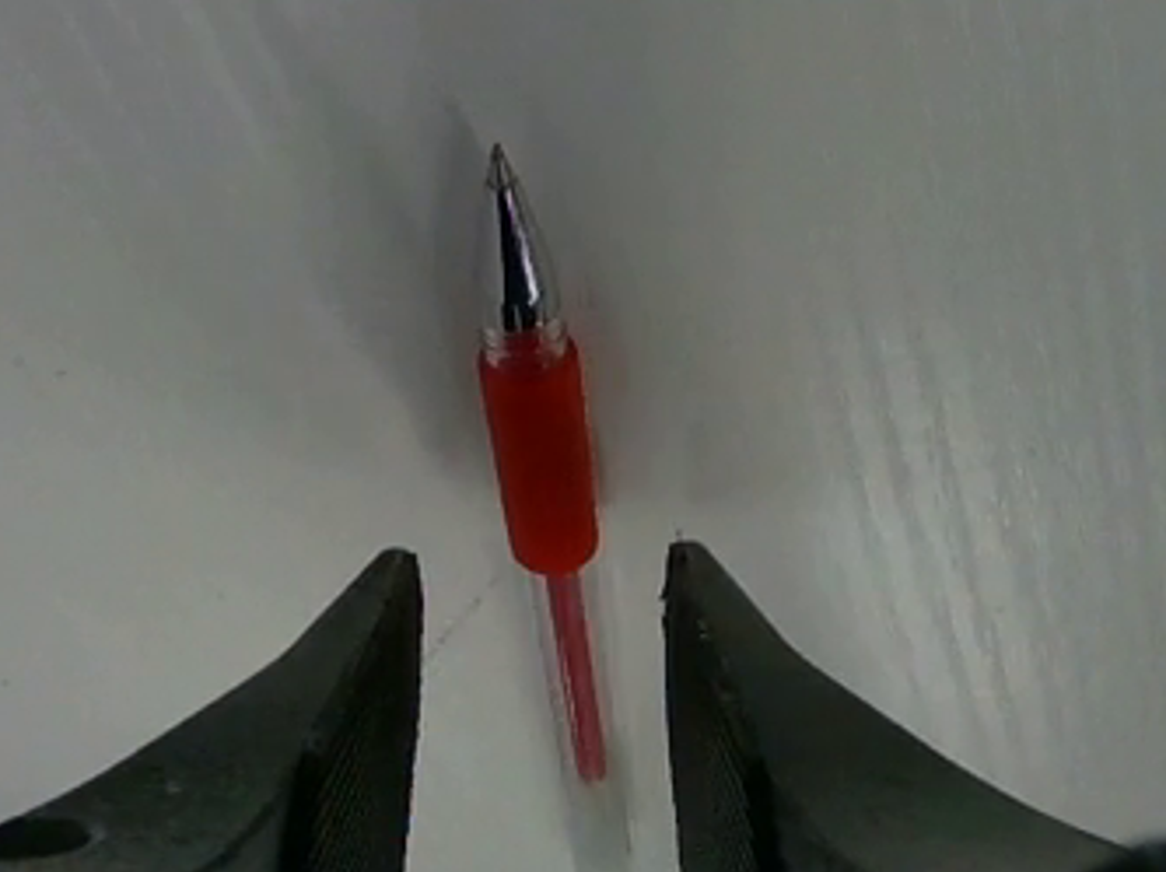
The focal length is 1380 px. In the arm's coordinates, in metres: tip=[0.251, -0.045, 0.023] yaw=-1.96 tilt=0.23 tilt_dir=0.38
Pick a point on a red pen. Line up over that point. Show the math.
Red pen: at (533, 362)
Where the gripper would land: (547, 512)
Error right in the picture ≈ -0.002 m
Error up in the picture ≈ 0.021 m
Picture right, in the arm's axes = (cos(yaw), sin(yaw)) = (cos(-1.96), sin(-1.96)) = (-0.379, -0.925)
Picture up, in the arm's axes = (-sin(yaw), cos(yaw)) = (0.925, -0.379)
Move = error right * picture right + error up * picture up = -0.002 * (-0.379, -0.925) + 0.021 * (0.925, -0.379) = (0.020, -0.006) m
Goal = tip + move = (0.251, -0.045) + (0.020, -0.006) = (0.271, -0.051) m
Distance to move = sqrt(0.020^2 + (-0.006)^2) = 0.021 m
Already lined up (within 0.02 m)? 0.021 >= 0.02, so no
